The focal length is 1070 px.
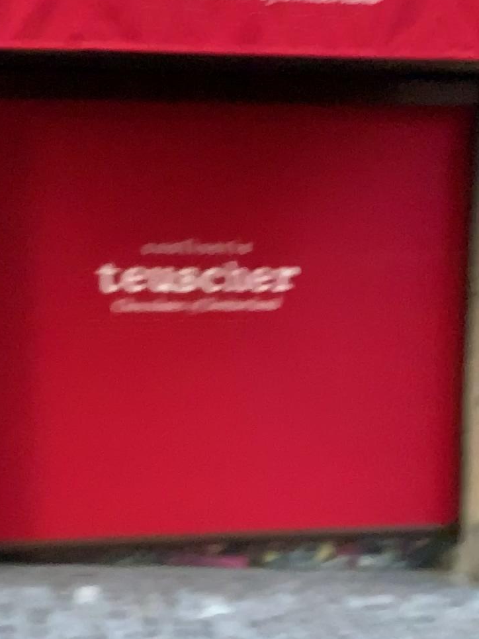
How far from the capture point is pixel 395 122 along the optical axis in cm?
467

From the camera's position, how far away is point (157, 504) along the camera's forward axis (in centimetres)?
451

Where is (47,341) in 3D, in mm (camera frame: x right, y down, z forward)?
(-788, 87, 4348)

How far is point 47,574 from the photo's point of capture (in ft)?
14.0

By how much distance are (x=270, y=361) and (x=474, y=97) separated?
1391 mm

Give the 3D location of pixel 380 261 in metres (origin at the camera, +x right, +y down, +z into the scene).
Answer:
(0.60, -0.24, 4.71)

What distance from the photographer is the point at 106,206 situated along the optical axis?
439cm

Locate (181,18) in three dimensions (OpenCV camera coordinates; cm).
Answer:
(-19, -94, 345)

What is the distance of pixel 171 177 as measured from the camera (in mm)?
4455

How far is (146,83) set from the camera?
13.8 feet

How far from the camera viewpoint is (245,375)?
458cm

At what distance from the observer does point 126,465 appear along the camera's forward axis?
176 inches

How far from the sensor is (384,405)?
4.74 meters
